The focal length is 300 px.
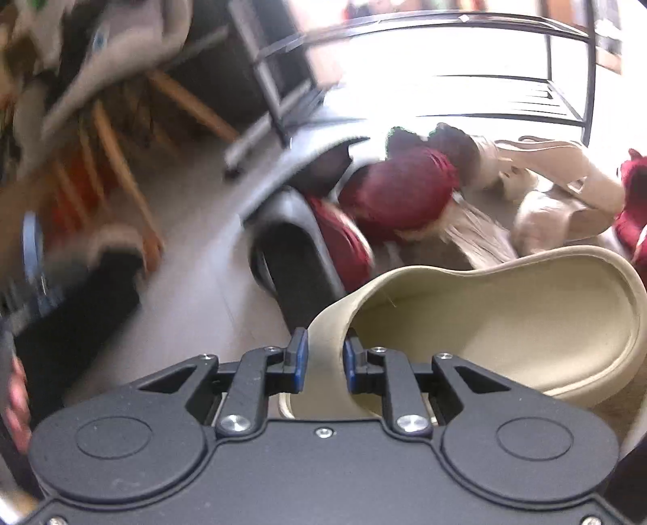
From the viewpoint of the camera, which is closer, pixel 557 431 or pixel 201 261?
pixel 557 431

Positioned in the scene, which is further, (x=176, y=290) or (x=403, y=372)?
(x=176, y=290)

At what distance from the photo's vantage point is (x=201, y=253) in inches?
24.65

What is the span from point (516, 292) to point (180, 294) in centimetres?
57.8

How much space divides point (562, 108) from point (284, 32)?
823 millimetres

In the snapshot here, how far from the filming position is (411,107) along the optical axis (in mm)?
726

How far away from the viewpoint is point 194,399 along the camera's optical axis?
0.216 ft

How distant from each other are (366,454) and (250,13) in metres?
0.98

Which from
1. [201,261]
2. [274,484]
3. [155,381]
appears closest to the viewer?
[274,484]

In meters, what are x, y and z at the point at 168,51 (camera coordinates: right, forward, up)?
(-0.338, 0.457, 0.461)

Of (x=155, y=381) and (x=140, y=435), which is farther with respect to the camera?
(x=155, y=381)

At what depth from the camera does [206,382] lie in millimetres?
78

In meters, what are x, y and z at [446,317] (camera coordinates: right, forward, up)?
(0.070, 0.165, -0.030)

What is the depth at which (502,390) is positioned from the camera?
0.07 m

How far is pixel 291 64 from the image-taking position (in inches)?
31.46

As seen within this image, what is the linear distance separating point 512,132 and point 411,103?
322mm

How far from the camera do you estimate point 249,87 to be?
767 millimetres

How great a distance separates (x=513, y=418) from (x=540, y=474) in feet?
0.06

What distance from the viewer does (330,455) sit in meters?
0.05

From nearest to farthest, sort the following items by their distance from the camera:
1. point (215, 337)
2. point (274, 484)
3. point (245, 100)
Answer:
point (274, 484) < point (215, 337) < point (245, 100)

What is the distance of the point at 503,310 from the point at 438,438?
0.14 metres

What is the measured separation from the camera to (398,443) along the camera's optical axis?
0.167 ft

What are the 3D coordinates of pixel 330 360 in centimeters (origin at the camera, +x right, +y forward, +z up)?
(0.2, 11.1, -3.5)
